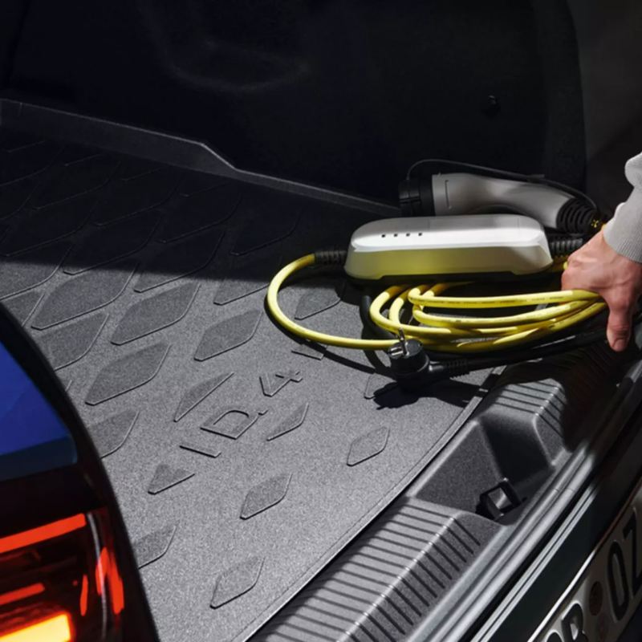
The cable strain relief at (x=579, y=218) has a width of 0.04 m.
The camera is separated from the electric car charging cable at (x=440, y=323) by 1.89 m.
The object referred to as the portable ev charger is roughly 0.24 m long.
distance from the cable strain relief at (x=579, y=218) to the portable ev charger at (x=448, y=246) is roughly 0.16 m
